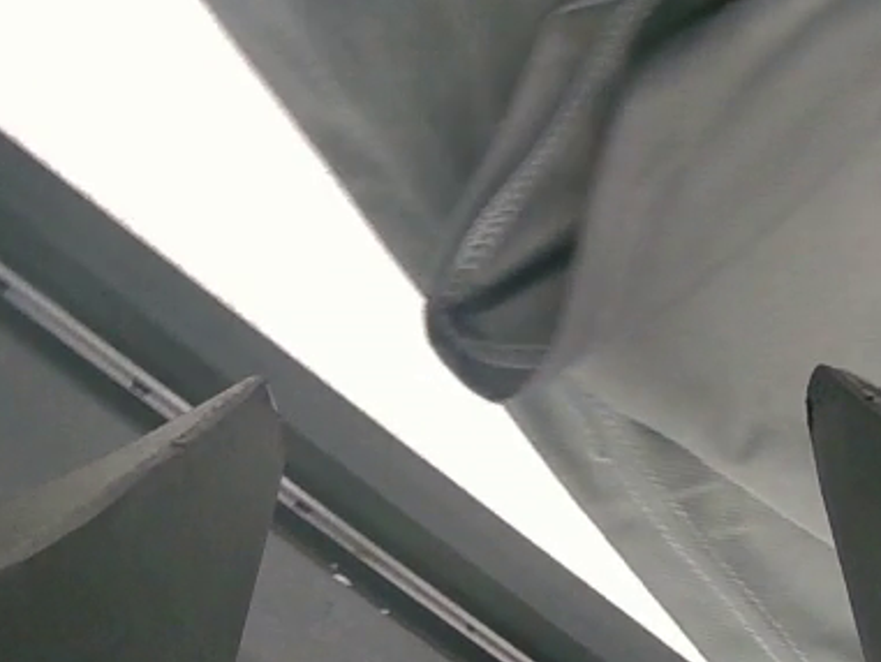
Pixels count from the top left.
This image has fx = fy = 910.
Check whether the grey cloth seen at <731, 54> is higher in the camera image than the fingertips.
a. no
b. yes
b.
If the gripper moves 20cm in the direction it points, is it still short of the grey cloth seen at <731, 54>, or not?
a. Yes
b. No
b.
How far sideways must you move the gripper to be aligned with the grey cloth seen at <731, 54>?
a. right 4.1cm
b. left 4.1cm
a.
